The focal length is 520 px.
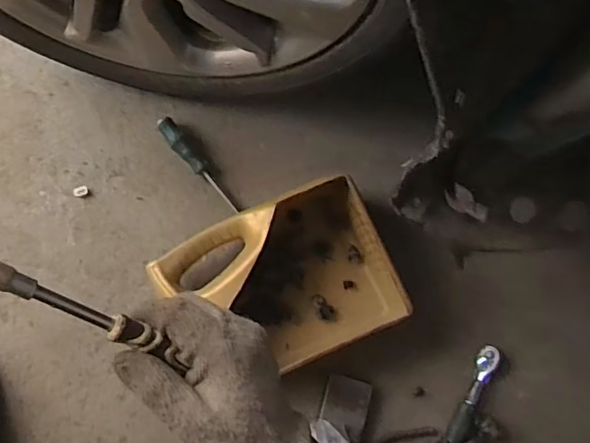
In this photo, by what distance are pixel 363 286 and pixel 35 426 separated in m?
0.490

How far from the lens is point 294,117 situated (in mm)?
776

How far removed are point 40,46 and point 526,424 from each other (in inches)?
32.77

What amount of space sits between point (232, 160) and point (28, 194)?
1.006 ft

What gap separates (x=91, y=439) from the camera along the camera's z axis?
2.191 ft

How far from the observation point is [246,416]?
0.307 metres

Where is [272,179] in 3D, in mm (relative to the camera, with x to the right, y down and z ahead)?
(-38, -62, 765)

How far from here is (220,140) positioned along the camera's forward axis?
77.0 cm

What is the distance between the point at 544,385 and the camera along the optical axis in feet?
2.569

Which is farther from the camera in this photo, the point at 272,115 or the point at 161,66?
the point at 272,115

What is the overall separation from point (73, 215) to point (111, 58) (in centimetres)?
22.8

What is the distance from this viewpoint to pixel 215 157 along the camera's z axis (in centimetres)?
76.9

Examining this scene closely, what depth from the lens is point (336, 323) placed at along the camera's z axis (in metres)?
0.738

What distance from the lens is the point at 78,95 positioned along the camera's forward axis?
740mm

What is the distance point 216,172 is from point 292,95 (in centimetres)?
15.6

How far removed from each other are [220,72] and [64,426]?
0.520m

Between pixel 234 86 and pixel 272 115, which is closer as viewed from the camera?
pixel 234 86

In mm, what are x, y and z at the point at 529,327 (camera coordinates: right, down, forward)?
(306, 143, 790)

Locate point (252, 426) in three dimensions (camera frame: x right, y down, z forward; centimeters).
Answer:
(-2.8, 12.1, 31.1)

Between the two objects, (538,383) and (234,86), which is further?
(538,383)

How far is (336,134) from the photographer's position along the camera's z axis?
78.8 cm
